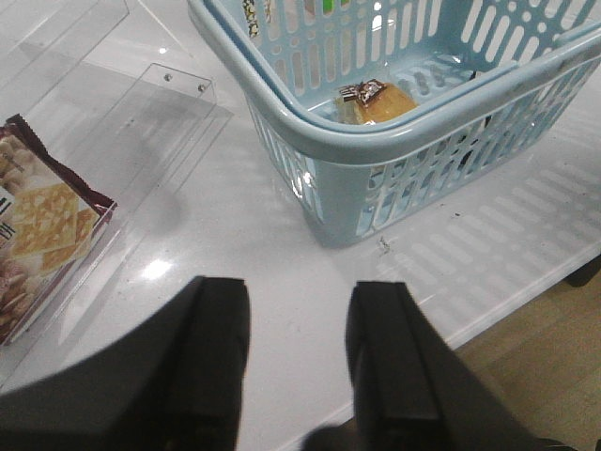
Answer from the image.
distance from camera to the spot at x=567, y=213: 42.1 centimetres
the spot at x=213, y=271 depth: 41.1 centimetres
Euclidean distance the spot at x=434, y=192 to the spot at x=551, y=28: 18.0 centimetres
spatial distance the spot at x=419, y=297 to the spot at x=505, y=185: 14.6 centimetres
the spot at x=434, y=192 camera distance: 42.3 centimetres
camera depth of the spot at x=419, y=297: 38.7 centimetres
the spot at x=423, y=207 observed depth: 43.2 centimetres
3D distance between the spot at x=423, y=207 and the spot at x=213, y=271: 20.2 centimetres
